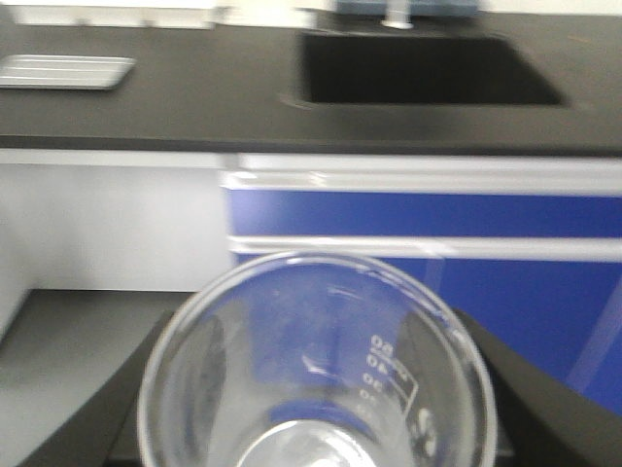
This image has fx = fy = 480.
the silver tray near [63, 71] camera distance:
95.2 centimetres
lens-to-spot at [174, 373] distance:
9.7 centimetres
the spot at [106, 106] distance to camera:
84.3 centimetres
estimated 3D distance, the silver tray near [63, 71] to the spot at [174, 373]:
102.0 centimetres
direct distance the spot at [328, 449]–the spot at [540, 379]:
5.6 centimetres
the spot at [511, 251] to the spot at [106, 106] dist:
74.5 centimetres
